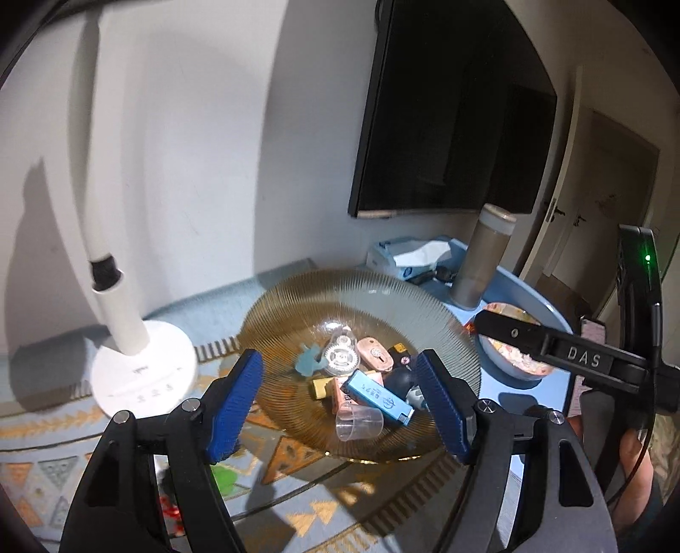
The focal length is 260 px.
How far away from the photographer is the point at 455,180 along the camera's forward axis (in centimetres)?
39.5

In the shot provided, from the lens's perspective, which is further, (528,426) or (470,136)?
(470,136)

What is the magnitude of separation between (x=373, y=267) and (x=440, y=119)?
312 mm

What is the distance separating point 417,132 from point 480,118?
7.33 inches

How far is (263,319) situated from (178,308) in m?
0.157

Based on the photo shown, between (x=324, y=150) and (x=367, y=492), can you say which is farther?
(x=324, y=150)

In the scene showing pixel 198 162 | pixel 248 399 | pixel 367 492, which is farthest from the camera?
pixel 198 162

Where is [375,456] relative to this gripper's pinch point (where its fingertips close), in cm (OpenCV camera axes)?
(3.5, 11.7, 6.3)

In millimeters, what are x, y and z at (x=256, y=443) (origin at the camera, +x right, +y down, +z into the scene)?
(-81, 162, 222)

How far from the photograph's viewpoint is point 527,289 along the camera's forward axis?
423mm

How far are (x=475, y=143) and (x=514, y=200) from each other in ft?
1.268

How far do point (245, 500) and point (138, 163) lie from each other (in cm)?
37.0

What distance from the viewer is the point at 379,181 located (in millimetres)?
306

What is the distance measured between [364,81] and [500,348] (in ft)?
1.602

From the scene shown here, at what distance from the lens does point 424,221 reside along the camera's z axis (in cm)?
58.7

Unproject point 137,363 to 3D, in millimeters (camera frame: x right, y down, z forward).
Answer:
(-244, 96, 241)

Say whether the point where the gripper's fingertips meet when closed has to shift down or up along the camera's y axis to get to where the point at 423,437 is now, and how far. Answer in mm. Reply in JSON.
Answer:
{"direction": "down", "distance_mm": 115}

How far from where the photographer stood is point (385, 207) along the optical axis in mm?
336

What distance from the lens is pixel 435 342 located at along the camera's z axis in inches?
13.37

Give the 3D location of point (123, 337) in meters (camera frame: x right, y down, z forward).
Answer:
(-0.254, 0.063, 0.230)

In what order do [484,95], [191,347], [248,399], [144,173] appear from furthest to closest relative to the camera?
[484,95] → [191,347] → [144,173] → [248,399]

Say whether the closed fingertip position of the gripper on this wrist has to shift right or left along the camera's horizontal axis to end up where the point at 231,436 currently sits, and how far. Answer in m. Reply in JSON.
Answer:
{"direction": "left", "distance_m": 0.036}

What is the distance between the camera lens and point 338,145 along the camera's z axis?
358 mm

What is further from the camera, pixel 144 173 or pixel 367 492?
pixel 144 173

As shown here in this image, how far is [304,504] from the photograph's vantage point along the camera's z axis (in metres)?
0.177

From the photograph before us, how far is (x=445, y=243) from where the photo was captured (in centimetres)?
49.3

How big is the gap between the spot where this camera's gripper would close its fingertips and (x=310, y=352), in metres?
0.187
